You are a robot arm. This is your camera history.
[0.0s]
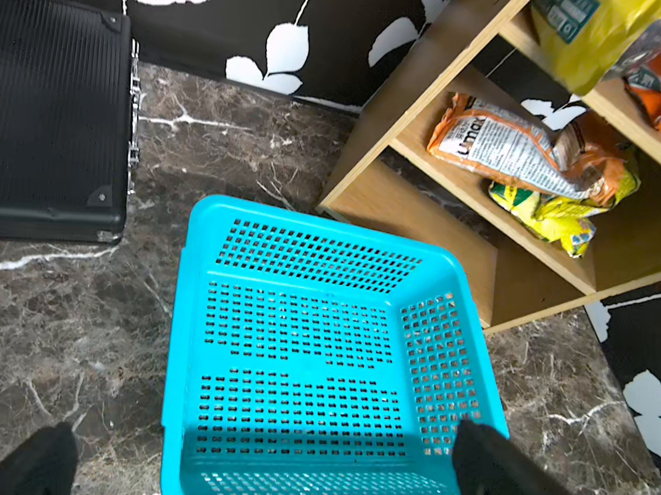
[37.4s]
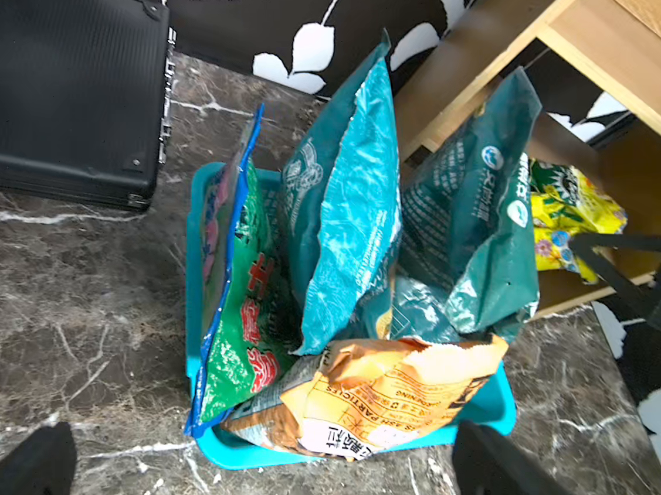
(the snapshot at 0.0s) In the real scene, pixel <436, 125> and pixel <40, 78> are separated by 0.454 m, point to point.
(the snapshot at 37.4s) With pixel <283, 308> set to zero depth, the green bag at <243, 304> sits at -0.074 m.
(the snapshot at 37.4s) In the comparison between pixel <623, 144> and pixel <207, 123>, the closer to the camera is pixel <207, 123>.
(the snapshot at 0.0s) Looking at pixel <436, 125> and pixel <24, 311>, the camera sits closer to pixel <24, 311>.
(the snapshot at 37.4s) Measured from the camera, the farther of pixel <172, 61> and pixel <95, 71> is pixel <172, 61>.
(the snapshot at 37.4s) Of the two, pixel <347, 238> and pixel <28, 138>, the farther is pixel <28, 138>.
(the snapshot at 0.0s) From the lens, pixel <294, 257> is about 0.472 m away.
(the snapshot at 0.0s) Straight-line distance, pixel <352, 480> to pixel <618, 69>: 0.400 m.
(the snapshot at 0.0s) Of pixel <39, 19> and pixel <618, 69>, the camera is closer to pixel <618, 69>.
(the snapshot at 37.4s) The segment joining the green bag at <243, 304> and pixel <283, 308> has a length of 0.077 m.
